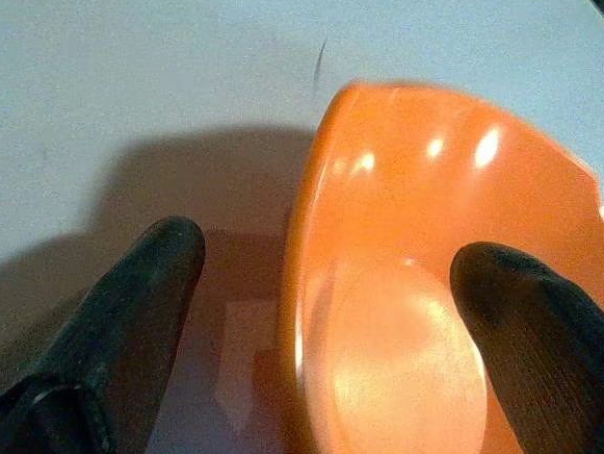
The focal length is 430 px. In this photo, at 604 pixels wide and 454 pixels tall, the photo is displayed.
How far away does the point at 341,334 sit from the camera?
138 millimetres

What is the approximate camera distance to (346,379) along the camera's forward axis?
13.6cm

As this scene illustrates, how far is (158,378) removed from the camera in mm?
77

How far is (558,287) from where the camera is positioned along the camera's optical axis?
0.075 metres

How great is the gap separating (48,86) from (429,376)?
157 millimetres

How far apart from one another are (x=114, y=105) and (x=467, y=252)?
0.106 metres

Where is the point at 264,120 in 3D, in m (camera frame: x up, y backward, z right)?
(0.039, -0.152, -0.014)

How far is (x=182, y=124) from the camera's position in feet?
0.438

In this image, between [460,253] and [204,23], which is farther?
[204,23]

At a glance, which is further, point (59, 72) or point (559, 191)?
point (559, 191)

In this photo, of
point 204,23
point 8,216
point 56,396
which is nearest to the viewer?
point 56,396

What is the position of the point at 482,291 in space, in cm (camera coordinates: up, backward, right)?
(-1.4, -9.2, 3.9)

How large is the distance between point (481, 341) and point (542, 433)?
23 mm

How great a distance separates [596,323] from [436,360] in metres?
0.101

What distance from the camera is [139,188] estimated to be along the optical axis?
118 mm

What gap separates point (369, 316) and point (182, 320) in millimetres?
78

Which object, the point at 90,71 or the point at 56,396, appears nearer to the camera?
the point at 56,396

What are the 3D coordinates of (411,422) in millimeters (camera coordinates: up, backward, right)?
(-68, -147, 38)

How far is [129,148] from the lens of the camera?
0.397ft

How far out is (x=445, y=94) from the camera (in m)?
0.140

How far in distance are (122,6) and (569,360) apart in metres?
0.151

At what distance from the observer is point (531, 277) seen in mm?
79

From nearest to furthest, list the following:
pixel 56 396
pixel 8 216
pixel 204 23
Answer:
pixel 56 396, pixel 8 216, pixel 204 23
